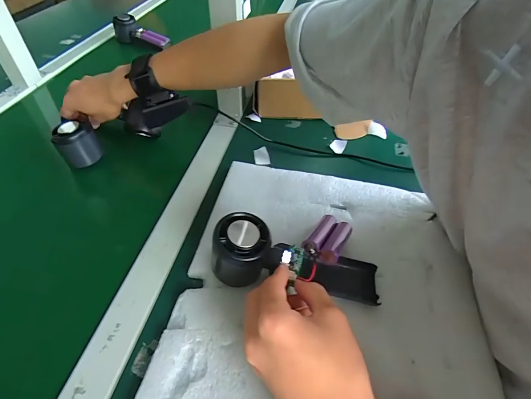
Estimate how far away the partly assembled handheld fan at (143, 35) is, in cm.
79.5
